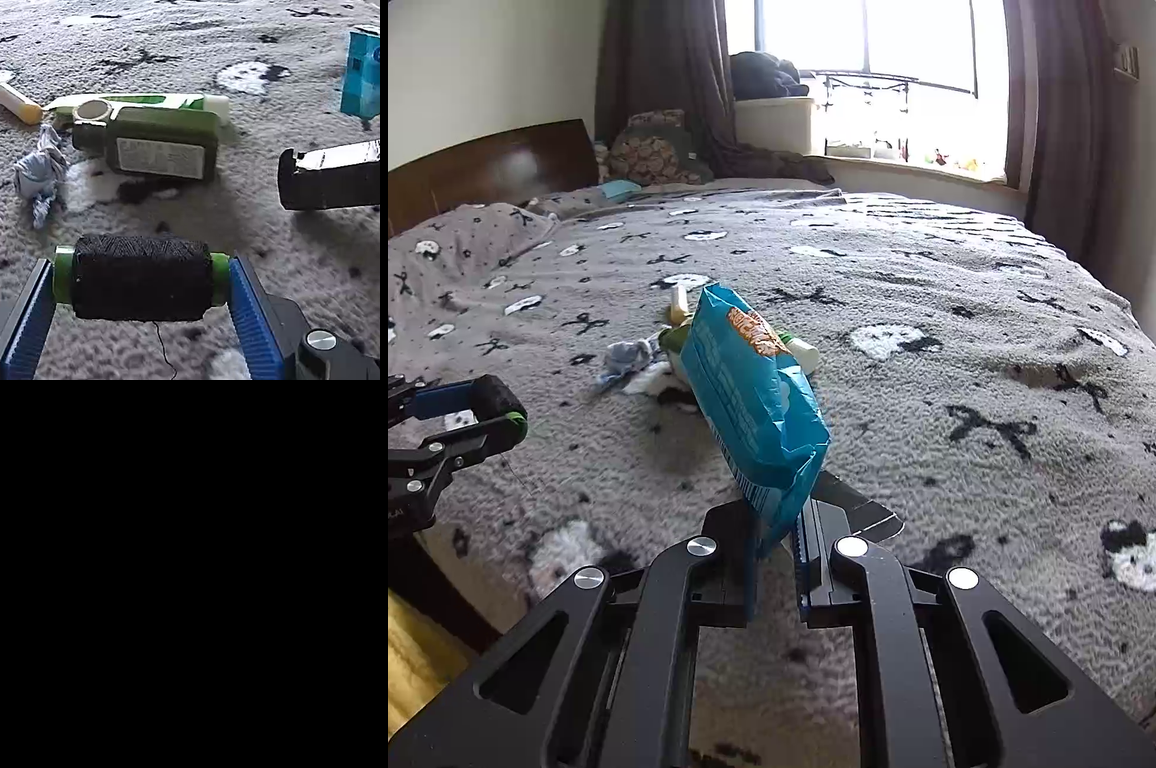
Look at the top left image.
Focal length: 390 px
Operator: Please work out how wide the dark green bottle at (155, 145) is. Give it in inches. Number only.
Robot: 1.9
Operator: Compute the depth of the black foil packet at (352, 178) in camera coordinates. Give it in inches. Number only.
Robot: 8.0
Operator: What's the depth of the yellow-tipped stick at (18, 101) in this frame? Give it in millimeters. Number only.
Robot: 355
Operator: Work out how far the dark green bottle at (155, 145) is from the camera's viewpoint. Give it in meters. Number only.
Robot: 0.264
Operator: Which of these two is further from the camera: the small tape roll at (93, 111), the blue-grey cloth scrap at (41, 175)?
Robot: small tape roll
